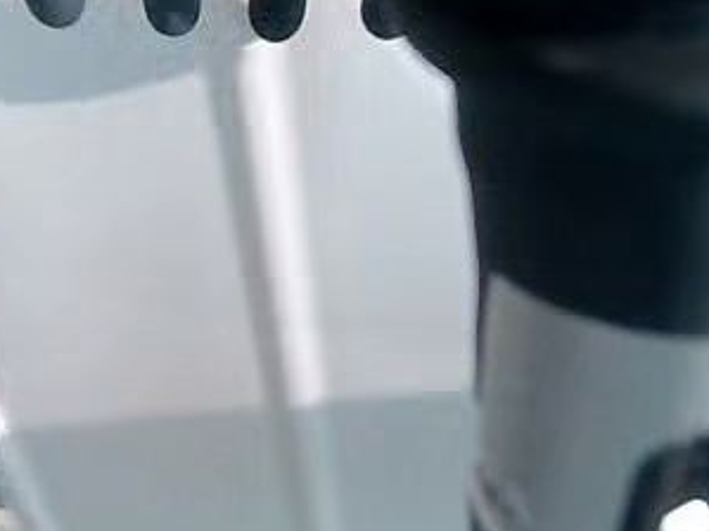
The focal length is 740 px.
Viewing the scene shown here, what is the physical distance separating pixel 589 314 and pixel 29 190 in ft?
0.559

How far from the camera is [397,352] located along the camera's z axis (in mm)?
239

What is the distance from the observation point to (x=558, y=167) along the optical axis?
0.064m

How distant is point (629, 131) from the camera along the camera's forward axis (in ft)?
0.195

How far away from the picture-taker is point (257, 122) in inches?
7.51

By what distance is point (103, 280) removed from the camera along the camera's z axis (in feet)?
0.711

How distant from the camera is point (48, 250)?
0.686ft

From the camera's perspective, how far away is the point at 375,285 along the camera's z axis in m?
0.224

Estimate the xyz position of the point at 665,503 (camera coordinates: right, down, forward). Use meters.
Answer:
(0.031, 0.025, 0.082)

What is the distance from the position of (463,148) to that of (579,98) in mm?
14

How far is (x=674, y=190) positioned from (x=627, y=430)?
0.026 meters

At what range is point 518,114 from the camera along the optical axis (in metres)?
0.063

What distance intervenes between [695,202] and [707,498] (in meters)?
0.037

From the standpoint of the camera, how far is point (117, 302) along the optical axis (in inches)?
8.69

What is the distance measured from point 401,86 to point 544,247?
129 millimetres

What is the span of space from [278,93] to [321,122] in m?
0.014

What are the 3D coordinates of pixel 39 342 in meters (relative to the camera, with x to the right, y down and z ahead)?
(-0.102, 0.025, 0.228)

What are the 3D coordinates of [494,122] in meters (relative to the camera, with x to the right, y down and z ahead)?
(0.011, -0.012, 0.065)
